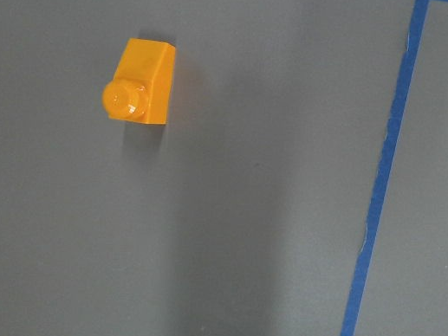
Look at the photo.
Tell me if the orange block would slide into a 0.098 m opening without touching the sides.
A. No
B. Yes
B. Yes
